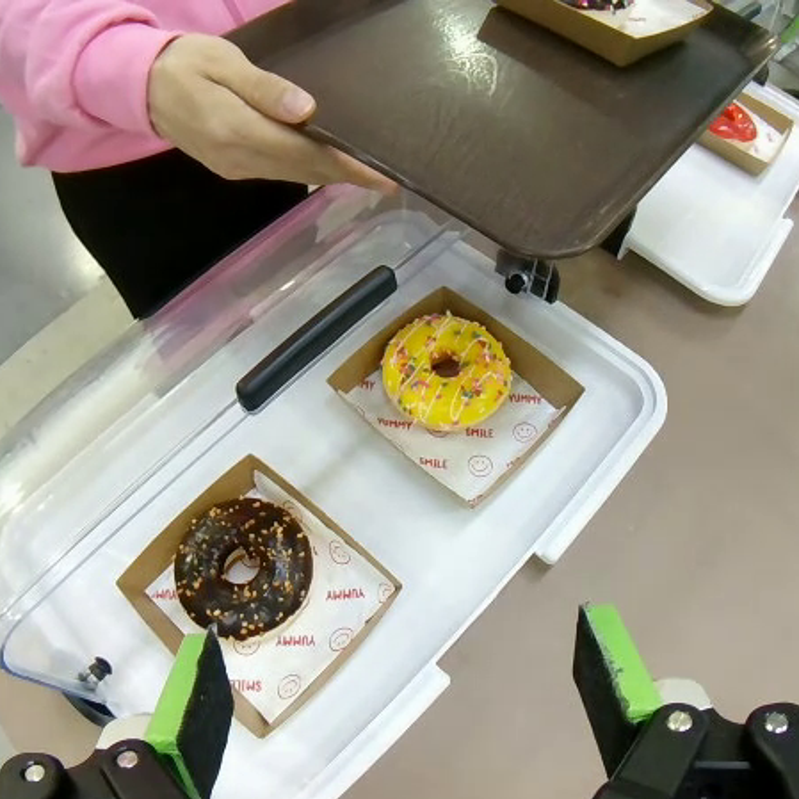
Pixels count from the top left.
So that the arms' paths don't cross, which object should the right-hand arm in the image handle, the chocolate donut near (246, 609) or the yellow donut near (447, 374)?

the yellow donut

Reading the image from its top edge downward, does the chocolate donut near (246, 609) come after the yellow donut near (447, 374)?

yes

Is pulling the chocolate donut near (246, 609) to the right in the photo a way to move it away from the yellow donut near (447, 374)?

no

